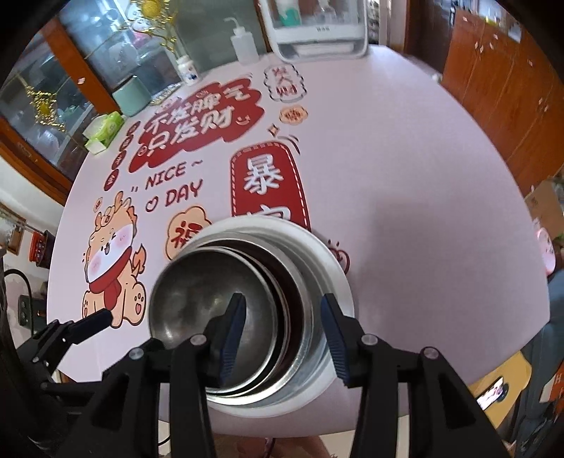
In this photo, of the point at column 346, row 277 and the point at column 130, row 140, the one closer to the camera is the point at column 346, row 277.
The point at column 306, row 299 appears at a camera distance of 16cm.
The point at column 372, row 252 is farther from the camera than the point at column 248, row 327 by 9cm.
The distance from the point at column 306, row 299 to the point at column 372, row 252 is 11cm.
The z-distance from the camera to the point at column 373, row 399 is 5cm.
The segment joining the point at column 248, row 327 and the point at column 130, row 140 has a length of 60cm.
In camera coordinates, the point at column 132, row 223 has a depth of 31cm.
